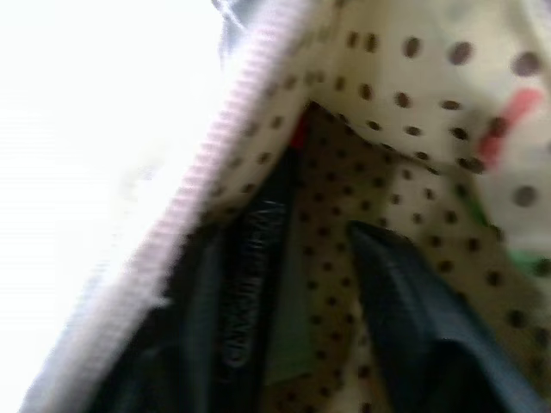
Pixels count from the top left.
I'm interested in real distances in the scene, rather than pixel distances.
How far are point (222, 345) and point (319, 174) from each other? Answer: Approximately 2.4 in.
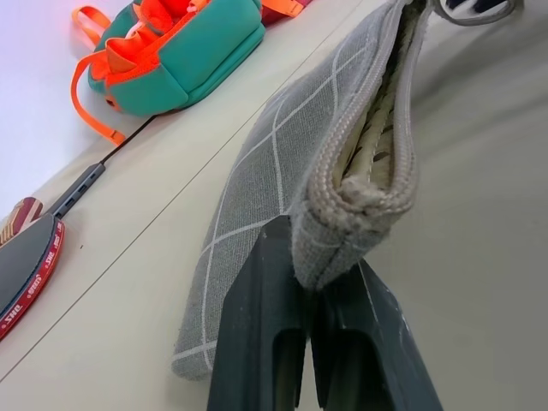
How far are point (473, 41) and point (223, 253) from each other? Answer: Approximately 8.0 in.
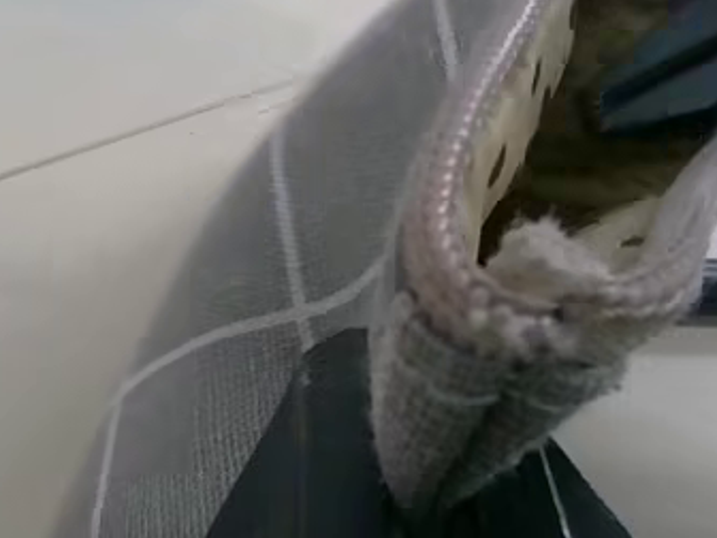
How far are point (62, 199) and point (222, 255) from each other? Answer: Approximately 5.6 in.
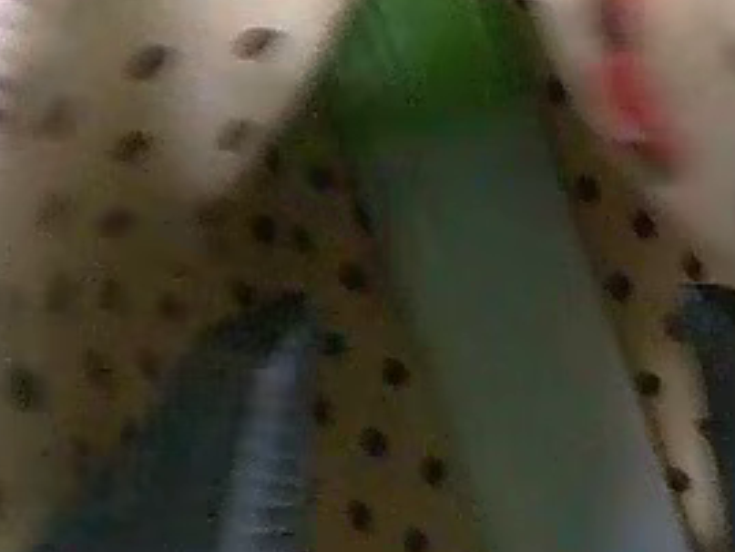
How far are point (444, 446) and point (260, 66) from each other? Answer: Approximately 1.9 in.
